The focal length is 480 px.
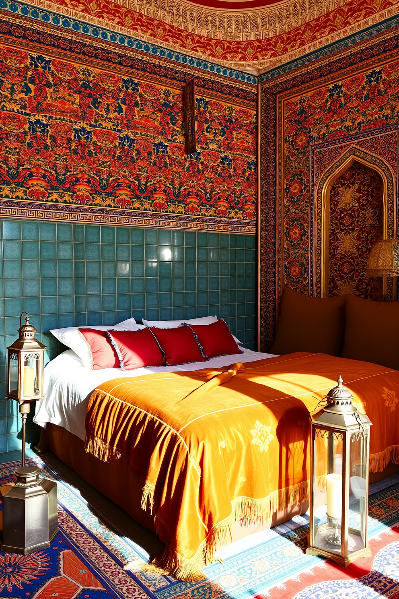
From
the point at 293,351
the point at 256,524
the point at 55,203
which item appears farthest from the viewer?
the point at 293,351

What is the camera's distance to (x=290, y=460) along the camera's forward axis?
2.92m

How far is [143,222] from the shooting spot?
510 centimetres

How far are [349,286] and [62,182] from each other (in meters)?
3.21

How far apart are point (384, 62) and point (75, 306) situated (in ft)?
12.6

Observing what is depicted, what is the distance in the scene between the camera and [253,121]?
6.09m

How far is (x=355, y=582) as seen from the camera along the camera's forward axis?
2428 mm

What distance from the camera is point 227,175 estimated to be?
586cm

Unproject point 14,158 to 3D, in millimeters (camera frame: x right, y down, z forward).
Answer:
(-1639, -1244, 4266)

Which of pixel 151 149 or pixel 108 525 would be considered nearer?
pixel 108 525

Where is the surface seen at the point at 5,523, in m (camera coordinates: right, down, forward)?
(-1.13, 1.30, 2.80)

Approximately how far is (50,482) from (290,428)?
4.96ft

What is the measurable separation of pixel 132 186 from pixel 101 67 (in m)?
1.17

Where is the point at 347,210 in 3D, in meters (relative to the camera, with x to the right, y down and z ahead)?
(1.65, -0.99, 5.38)

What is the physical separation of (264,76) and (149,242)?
2678 millimetres

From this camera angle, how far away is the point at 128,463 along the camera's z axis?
2.96m

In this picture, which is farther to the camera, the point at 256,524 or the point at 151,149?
the point at 151,149

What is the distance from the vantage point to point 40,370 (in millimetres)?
3006

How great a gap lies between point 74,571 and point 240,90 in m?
5.38

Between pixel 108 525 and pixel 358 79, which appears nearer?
pixel 108 525

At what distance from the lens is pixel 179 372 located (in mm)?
3984

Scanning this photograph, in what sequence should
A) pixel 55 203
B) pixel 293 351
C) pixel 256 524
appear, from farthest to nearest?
pixel 293 351, pixel 55 203, pixel 256 524

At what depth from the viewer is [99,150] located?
476cm
